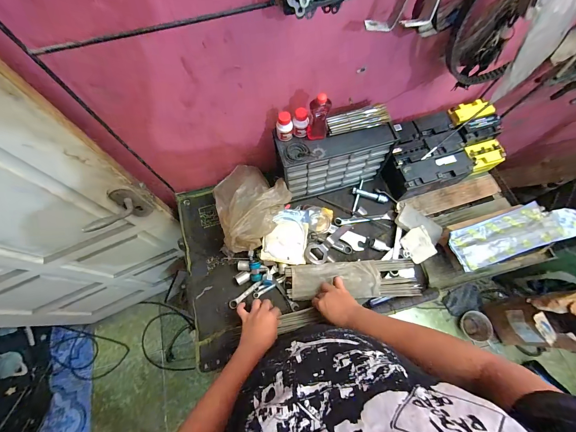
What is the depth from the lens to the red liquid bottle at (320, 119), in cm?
58.7
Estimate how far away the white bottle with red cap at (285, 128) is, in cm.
61.2
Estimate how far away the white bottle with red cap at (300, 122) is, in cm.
61.4
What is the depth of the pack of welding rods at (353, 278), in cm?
66.6
